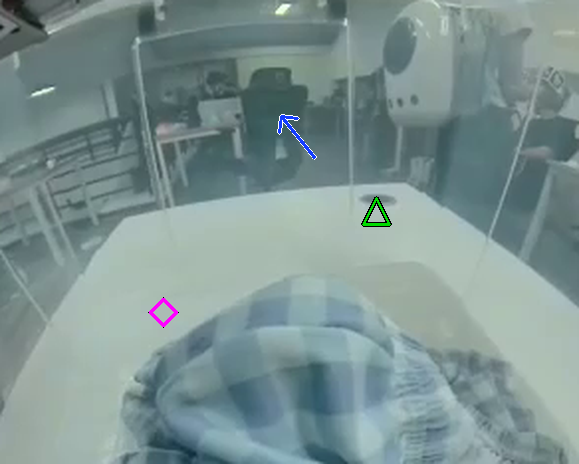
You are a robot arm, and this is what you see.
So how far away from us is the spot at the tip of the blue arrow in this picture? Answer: 23.5 inches
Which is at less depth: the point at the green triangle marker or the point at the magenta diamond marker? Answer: the point at the magenta diamond marker
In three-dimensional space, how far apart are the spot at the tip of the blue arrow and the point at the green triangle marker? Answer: 10.2 inches
